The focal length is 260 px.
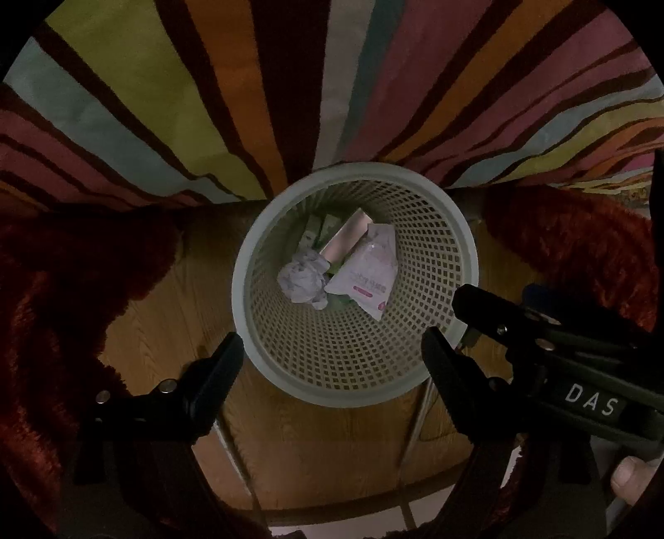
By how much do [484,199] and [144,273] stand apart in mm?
478

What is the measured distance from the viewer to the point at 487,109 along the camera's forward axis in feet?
0.310

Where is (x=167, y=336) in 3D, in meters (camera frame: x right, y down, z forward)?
(-0.310, 0.124, 0.400)

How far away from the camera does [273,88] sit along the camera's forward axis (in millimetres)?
77

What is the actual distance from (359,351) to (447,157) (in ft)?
0.841

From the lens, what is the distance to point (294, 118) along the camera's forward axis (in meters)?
0.102

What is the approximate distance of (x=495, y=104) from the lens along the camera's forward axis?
0.289 feet

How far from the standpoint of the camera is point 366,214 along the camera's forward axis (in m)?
0.323

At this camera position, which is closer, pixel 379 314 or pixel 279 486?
pixel 379 314

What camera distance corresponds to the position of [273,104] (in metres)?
0.088

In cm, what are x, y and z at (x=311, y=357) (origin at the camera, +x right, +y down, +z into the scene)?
(-2.4, 10.3, 29.0)

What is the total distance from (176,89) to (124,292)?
8.19 inches

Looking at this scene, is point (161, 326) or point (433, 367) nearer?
point (433, 367)

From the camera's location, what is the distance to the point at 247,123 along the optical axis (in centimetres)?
9.9

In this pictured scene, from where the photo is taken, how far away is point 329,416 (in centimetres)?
49.5

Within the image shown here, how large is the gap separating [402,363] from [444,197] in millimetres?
193

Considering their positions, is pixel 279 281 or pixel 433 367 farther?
pixel 279 281

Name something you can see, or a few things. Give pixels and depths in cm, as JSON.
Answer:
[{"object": "bin", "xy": [266, 232], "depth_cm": 19.0}]
